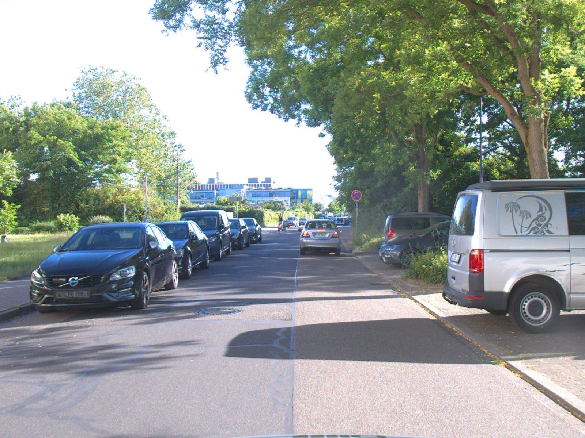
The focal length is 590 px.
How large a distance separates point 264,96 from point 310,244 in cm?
1038

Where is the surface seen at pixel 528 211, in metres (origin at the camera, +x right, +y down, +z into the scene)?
(3.25, -0.10, 8.05)

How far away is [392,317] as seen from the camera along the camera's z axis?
31.1 ft

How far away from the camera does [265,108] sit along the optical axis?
30.5 metres

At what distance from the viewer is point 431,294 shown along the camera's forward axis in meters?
11.9

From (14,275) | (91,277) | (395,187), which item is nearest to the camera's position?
(91,277)

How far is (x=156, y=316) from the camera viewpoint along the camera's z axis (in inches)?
373

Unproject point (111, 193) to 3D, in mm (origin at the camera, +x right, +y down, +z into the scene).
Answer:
(-16480, -2247, 54301)

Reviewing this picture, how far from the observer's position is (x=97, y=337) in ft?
25.4

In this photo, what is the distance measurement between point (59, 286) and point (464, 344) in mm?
6144

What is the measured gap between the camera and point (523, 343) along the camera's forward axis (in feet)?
23.8

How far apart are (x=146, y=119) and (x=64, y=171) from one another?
13153mm

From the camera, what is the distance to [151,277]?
10706 millimetres

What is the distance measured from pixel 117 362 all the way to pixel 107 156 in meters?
47.8

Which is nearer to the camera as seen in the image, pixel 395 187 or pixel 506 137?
pixel 506 137

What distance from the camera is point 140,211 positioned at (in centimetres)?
5355

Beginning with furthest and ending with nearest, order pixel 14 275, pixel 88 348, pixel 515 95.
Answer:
pixel 515 95, pixel 14 275, pixel 88 348

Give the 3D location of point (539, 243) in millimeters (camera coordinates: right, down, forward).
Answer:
(3350, 322, 7934)

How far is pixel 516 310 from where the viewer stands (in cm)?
795

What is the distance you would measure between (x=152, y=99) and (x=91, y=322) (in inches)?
2172

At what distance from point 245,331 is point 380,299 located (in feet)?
13.5

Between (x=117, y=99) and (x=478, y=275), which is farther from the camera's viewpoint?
(x=117, y=99)

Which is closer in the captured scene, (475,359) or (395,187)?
(475,359)
